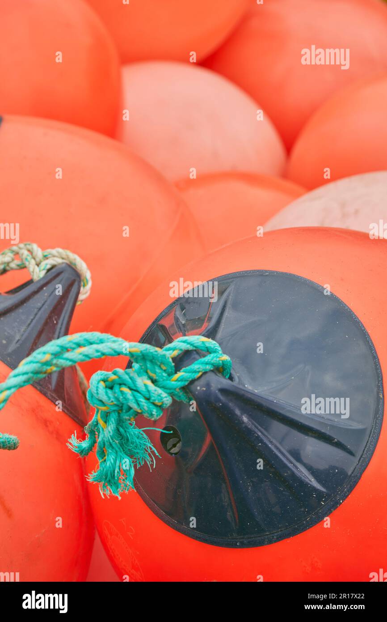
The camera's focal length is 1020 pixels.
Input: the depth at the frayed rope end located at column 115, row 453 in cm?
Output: 86.4
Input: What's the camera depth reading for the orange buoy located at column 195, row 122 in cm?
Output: 174.9
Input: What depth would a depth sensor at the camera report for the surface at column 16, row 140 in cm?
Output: 128.5
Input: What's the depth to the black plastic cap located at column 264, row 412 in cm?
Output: 85.6
